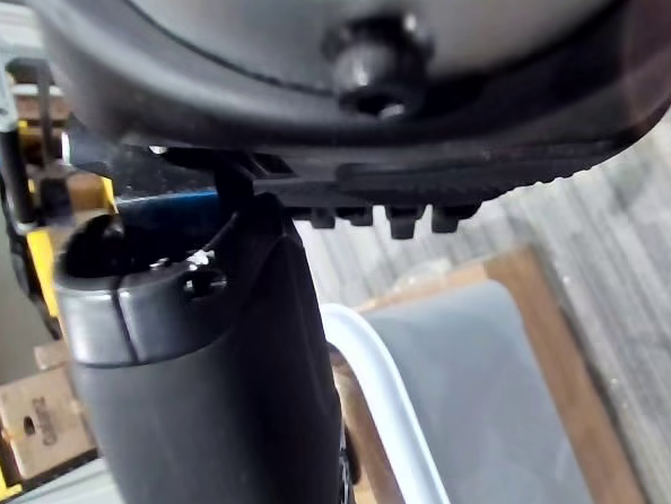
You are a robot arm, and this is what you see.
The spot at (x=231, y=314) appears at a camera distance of 5 centimeters.
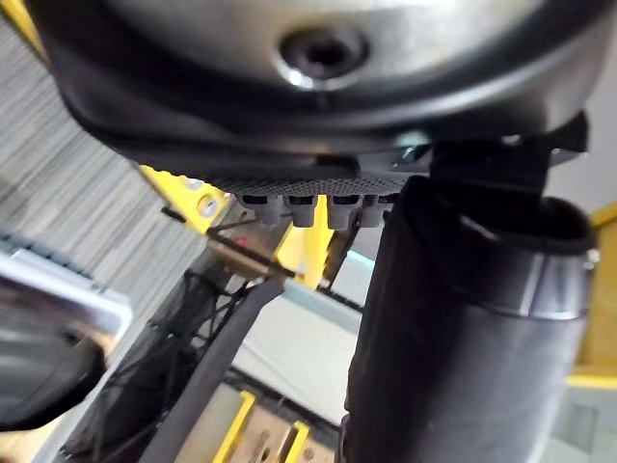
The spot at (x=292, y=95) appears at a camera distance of 5 centimeters.
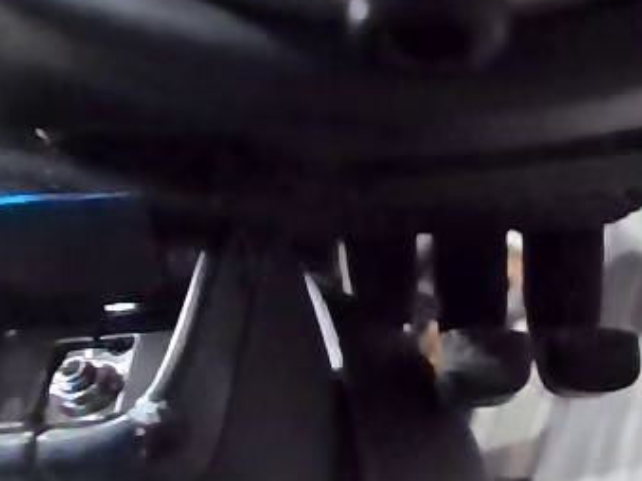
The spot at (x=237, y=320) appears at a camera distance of 6 centimeters.
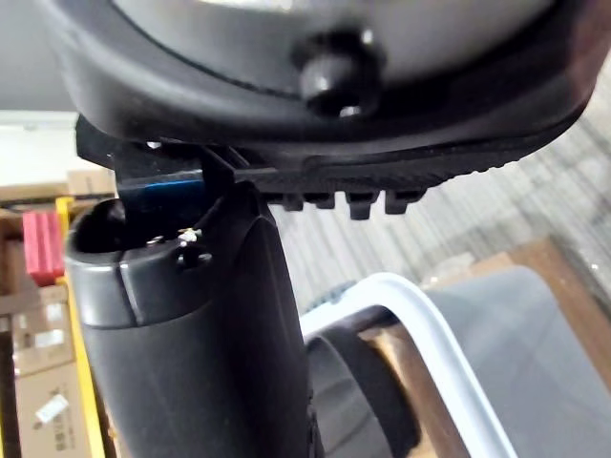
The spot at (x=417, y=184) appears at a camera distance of 8 centimeters.
